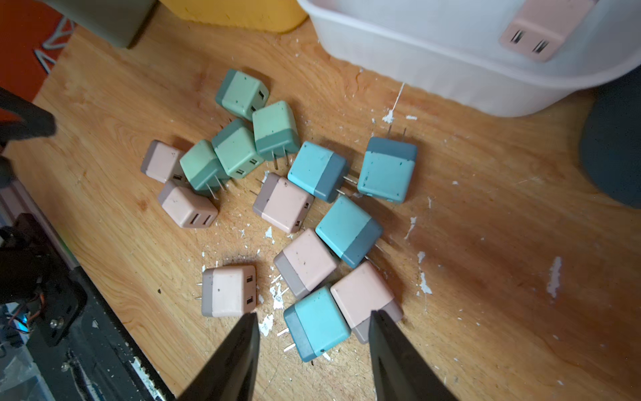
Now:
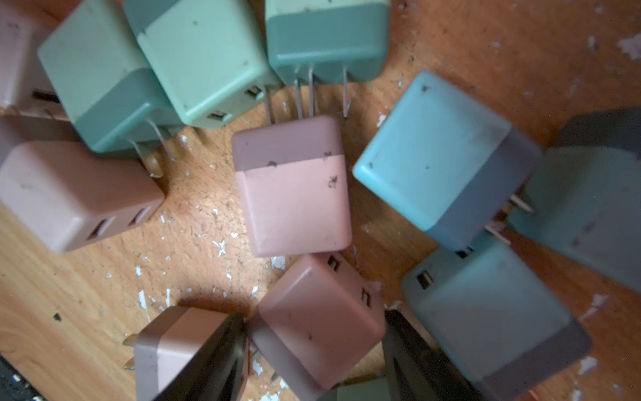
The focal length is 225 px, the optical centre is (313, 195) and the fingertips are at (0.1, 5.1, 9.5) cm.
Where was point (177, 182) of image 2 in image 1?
[223, 205]
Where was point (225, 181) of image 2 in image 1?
[244, 200]
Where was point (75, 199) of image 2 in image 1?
[190, 203]
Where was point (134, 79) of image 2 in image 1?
[212, 162]
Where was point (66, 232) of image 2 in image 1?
[186, 216]
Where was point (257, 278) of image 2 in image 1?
[259, 244]
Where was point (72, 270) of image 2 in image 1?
[171, 261]
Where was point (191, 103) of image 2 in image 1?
[229, 167]
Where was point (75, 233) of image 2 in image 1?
[188, 217]
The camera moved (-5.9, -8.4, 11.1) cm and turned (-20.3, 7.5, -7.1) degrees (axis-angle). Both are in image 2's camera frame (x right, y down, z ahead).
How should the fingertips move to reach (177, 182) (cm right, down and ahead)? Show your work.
Same point in image 1: (223, 205)
Lens distortion: small
Without the rotation = (223, 205) rotated by (20.3, -7.5, 7.1) degrees = (184, 106)
Disparity in y = 106 - 182 = -76 px
Pixels from centre = 106 - 195 = -89 px
Depth = (focal length * move down - pixels from centre * move ahead) / disparity = (225 * (-8.4) - (-89) * 11.1) / (-76) = (-1890 - (-987.9)) / (-76) = -902.1 / (-76) = 11.9 cm
Right of the camera = (x - centre x) * depth / focal length = (177 - 313) * 11.9 / 225 = -7.2 cm
Down from the camera = (y - centre y) * depth / focal length = (182 - 195) * 11.9 / 225 = -0.7 cm
Offset = (right, down, depth) - fingertips = (-7.2, -0.7, 11.9) - (0.1, 5.1, 9.5) = (-7.3, -5.8, 2.4) cm
Would closing now pinch that exact spot? no
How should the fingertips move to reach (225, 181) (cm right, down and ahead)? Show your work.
Same point in image 1: (244, 200)
Lens distortion: small
Without the rotation = (244, 200) rotated by (20.3, -7.5, 7.1) degrees = (209, 104)
Disparity in y = 104 - 181 = -77 px
Pixels from centre = 104 - 195 = -91 px
Depth = (focal length * move down - pixels from centre * move ahead) / disparity = (225 * (-8.4) - (-91) * 11.1) / (-77) = (-1890 - (-1010.1)) / (-77) = -879.9 / (-77) = 11.4 cm
Right of the camera = (x - centre x) * depth / focal length = (225 - 313) * 11.4 / 225 = -4.5 cm
Down from the camera = (y - centre y) * depth / focal length = (181 - 195) * 11.4 / 225 = -0.7 cm
Offset = (right, down, depth) - fingertips = (-4.5, -0.7, 11.4) - (0.1, 5.1, 9.5) = (-4.6, -5.8, 1.9) cm
Would closing now pinch that exact spot? no
